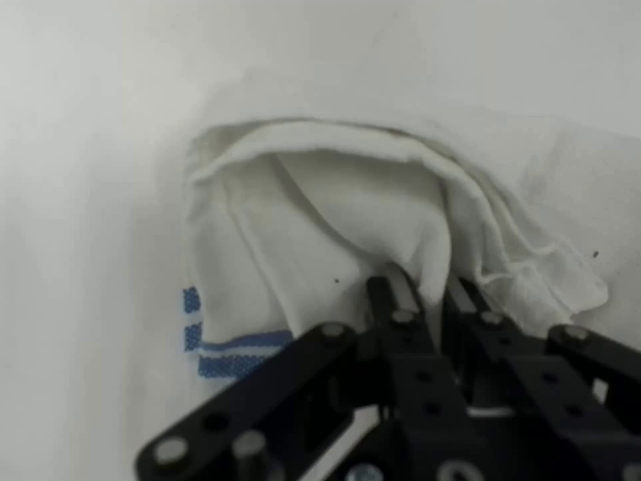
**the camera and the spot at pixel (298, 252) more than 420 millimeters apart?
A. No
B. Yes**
A.

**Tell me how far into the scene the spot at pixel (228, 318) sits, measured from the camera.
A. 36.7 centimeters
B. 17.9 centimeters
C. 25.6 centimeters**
B.

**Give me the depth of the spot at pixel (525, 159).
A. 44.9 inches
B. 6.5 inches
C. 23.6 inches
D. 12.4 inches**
B.

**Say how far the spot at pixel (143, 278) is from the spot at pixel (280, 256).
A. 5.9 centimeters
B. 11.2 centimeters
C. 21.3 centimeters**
A.

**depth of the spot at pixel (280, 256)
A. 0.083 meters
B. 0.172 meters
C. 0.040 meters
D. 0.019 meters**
B.

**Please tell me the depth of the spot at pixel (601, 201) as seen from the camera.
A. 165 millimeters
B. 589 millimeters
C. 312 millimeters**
A.

